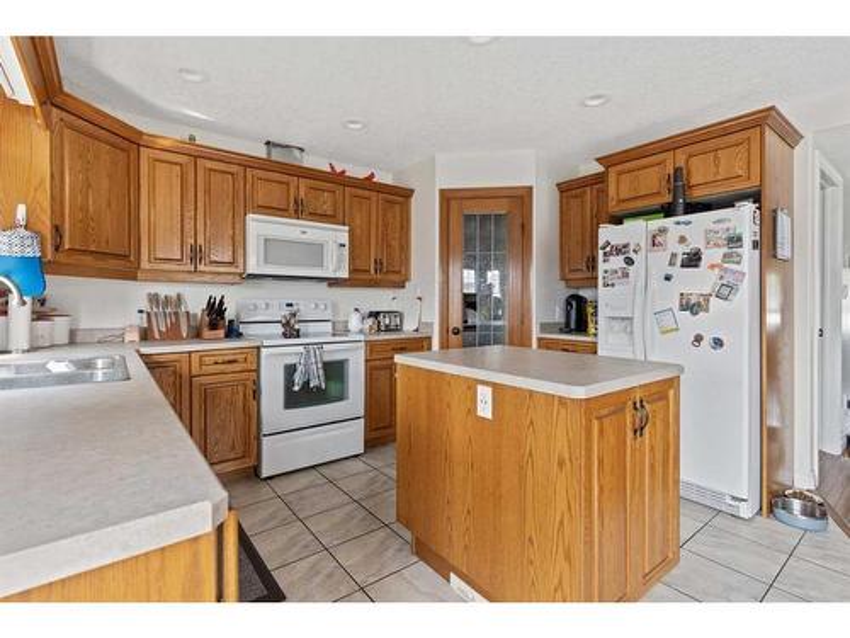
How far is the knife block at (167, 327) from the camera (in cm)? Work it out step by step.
Edge pixels: (145, 325), (190, 325)
Actual size ≈ 30.6 cm
Size in the image = 190 − 145 = 45 px
Focal length ≈ 440 px
Distance from the camera = focal length × actual size ÷ size in the image = 440 × 30.6 ÷ 45 = 299.2 cm
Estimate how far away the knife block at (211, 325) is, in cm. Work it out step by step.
Edge pixels: (199, 325), (226, 325)
Actual size ≈ 19.0 cm
Size in the image = 226 − 199 = 27 px
Distance from the camera = focal length × actual size ÷ size in the image = 440 × 19.0 ÷ 27 = 309.6 cm
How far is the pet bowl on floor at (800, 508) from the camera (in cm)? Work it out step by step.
Edge pixels: (771, 504), (828, 516)
Actual size ≈ 30.6 cm
Size in the image = √((828 − 771)² + (516 − 504)²) = 58 px
Distance from the camera = focal length × actual size ÷ size in the image = 440 × 30.6 ÷ 58 = 232.1 cm
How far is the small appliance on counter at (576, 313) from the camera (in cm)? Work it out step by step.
Edge pixels: (575, 293), (574, 333)
Actual size ≈ 34.8 cm
Size in the image = √((575 − 574)² + (333 − 293)²) = 40 px
Distance from the camera = focal length × actual size ÷ size in the image = 440 × 34.8 ÷ 40 = 382.8 cm
